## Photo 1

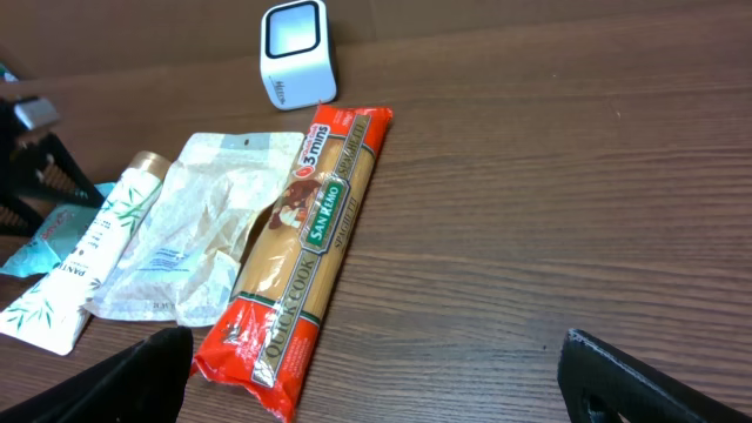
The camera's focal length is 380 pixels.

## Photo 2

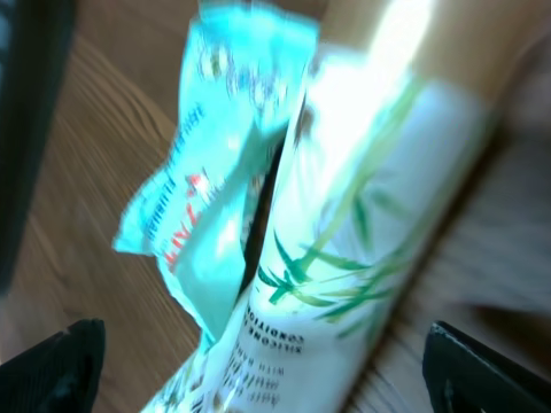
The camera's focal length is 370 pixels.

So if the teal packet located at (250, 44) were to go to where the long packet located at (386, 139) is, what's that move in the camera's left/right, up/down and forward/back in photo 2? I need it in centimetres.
Right 3.2 centimeters; down 4.2 centimeters; back 4.6 centimeters
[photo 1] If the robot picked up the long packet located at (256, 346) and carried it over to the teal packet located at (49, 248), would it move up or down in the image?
Up
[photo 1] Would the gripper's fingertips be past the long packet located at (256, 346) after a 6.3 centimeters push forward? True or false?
False
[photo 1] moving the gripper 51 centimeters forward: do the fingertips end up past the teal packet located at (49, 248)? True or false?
True
